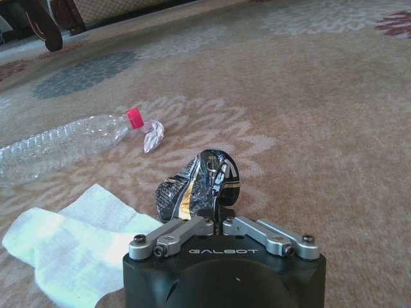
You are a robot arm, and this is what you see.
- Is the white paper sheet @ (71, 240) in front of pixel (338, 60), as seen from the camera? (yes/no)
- yes
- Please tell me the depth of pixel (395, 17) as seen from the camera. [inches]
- 21.9 inches
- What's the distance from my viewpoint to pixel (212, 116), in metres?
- 0.408 metres
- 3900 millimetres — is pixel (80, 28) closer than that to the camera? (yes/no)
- yes
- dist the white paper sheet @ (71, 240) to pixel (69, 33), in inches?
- 80.3 inches
